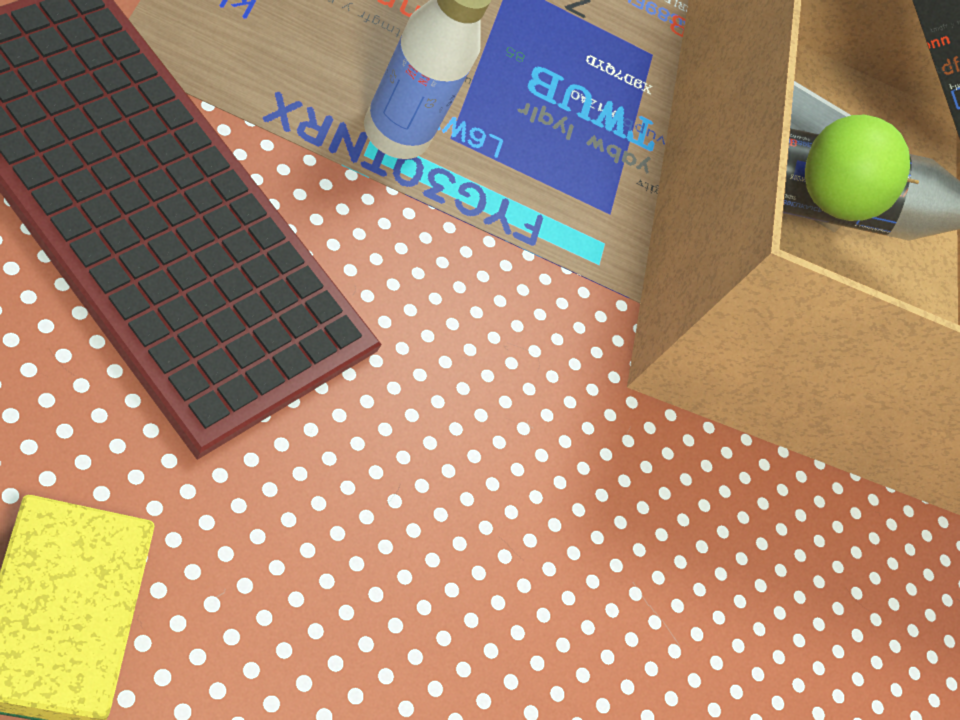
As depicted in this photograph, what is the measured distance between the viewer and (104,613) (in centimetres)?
58.1

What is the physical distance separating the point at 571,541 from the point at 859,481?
0.743 ft

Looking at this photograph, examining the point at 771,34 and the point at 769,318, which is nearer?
the point at 769,318

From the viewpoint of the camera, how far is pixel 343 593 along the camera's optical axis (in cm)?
66.1

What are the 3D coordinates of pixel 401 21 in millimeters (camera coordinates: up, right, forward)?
(239, -55, 861)

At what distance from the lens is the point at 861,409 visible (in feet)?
2.48

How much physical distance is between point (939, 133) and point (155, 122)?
2.117 feet

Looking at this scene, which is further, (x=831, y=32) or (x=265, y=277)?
(x=831, y=32)

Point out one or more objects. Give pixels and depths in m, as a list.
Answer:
- bottle (424, 76): 0.736 m

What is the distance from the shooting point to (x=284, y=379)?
2.252ft

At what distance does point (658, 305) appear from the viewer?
0.79 m

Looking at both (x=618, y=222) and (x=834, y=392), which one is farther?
(x=618, y=222)

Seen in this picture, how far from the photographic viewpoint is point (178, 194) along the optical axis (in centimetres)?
71.5

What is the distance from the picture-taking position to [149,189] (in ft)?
2.33

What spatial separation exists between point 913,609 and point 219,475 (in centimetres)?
45.3

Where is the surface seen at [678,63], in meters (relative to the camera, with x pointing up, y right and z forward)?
(0.229, 0.154, 0.944)

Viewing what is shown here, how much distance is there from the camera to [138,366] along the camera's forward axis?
0.66 meters

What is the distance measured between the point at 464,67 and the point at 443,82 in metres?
0.02
